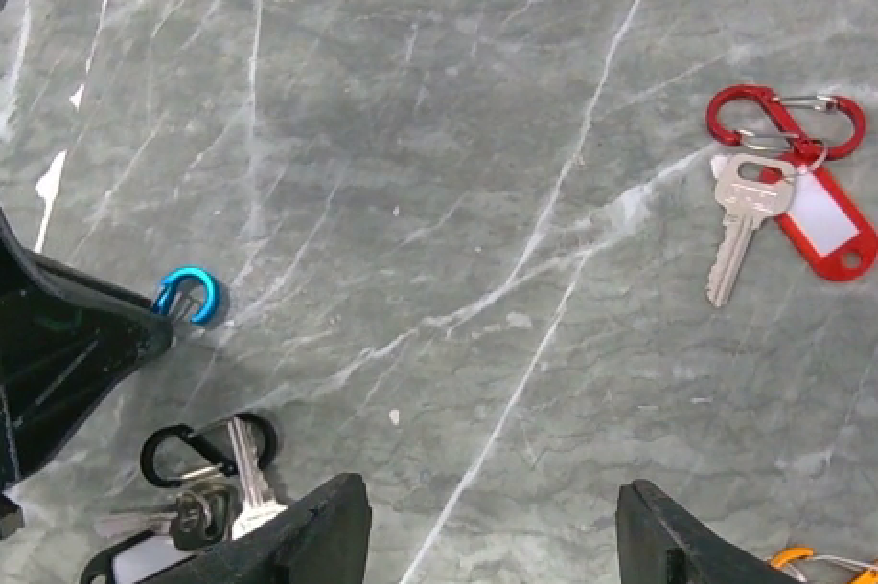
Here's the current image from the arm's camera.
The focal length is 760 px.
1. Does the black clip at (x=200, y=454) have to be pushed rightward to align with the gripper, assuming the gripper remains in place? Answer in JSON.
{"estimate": true}
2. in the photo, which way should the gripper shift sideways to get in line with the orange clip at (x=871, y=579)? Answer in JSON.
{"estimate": "right"}
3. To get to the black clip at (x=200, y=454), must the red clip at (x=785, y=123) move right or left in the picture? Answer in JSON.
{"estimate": "left"}
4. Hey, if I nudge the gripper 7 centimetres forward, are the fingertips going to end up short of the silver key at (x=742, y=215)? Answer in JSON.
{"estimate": true}
